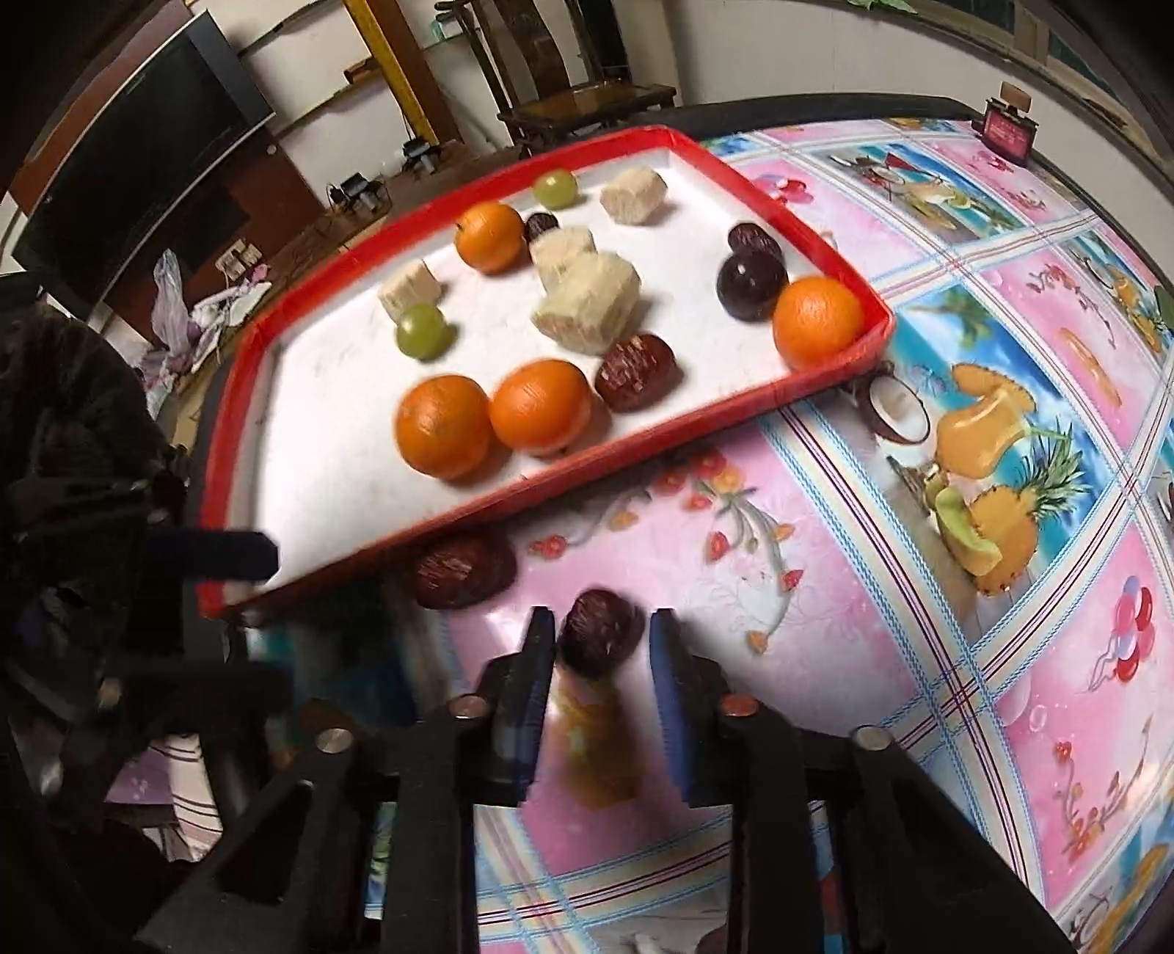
Does a tool sliding straight from the wrinkled date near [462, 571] to the dark grape near [752, 279] move toward the image's right edge?
Yes.
If a box is put right beside the wrinkled date on its left-hand side in the picture, is it horizontally closer to the dark grape near [752, 279] than the wrinkled date is?
No.
